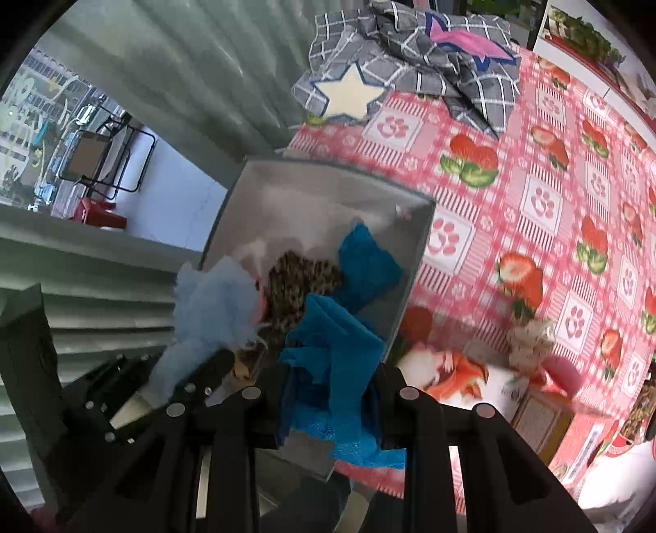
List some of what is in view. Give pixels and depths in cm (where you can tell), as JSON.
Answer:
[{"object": "teal cloth", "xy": [332, 353], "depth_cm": 9.5}, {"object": "small box", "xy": [541, 414]}, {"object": "small plush", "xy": [531, 338], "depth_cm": 19.9}, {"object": "printed packet", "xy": [451, 369], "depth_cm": 20.5}, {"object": "red strawberry tablecloth", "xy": [533, 197], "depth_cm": 25.5}, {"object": "light blue cloth", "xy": [213, 304], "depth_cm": 15.4}]

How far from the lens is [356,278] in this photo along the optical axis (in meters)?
0.27

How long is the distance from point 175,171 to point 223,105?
832 mm

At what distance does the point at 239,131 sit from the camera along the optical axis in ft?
2.20

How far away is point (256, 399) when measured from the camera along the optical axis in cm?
7.2

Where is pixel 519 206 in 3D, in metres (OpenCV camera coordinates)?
(0.253, -0.099, 0.260)

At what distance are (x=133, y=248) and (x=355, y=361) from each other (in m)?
0.72

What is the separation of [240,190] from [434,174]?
241 millimetres

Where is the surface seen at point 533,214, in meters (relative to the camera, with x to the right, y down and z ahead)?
(0.275, -0.089, 0.254)

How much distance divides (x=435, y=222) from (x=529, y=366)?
20.2 cm

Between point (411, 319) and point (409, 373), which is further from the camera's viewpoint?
point (411, 319)

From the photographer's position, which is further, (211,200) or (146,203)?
(146,203)

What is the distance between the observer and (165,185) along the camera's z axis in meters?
1.16

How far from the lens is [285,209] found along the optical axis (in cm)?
32.1

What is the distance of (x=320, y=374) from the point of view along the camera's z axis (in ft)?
0.32

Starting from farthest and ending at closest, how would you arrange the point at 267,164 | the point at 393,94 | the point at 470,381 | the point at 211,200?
the point at 211,200 > the point at 393,94 > the point at 267,164 > the point at 470,381

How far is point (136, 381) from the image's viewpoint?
0.12 metres

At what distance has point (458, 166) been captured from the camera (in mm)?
283
